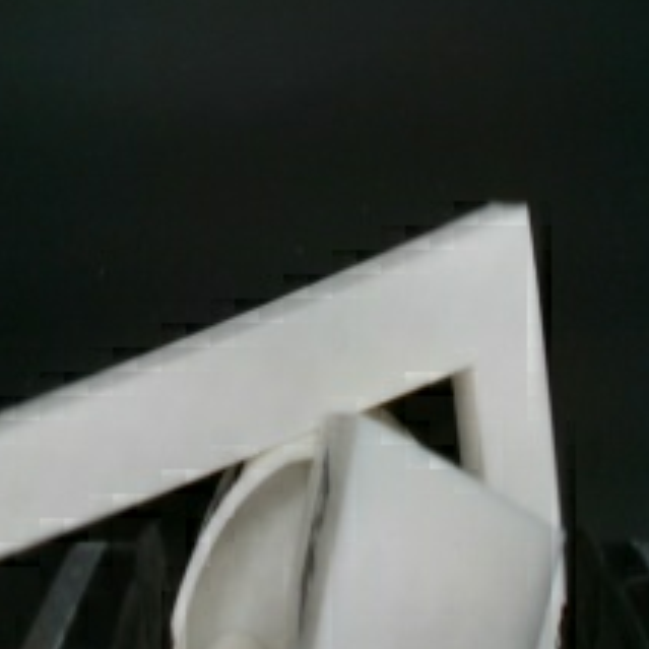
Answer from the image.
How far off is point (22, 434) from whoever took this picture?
approximately 13.3 cm
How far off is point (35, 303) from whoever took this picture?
approximately 15.9 cm
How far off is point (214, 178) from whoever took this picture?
approximately 15.6 cm
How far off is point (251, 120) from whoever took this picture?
approximately 15.4 cm
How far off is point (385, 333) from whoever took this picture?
approximately 13.0 cm
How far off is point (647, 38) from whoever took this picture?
approximately 15.0 cm
